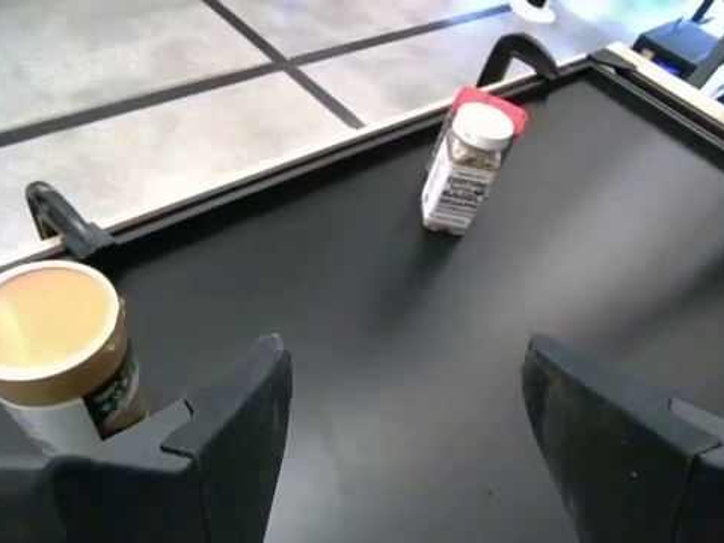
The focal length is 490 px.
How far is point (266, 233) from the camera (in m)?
0.41
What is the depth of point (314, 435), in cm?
30.9
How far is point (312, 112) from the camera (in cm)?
205.8
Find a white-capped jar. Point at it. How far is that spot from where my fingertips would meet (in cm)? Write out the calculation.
Where the fingertips would meet: pixel (405, 362), depth ≈ 11.0 cm
White-capped jar: pixel (478, 138), depth ≈ 36.6 cm
Ahead = object depth − fingertip depth = 36.6 − 11.0 = 25.6 cm
Right of the fingertips ≈ 7.9 cm
Down from the fingertips ≈ -12.3 cm
Straight-line distance = √(ahead² + right² + down²) = √(25.6² + 7.9² + (-12.3)²) = 29.5 cm
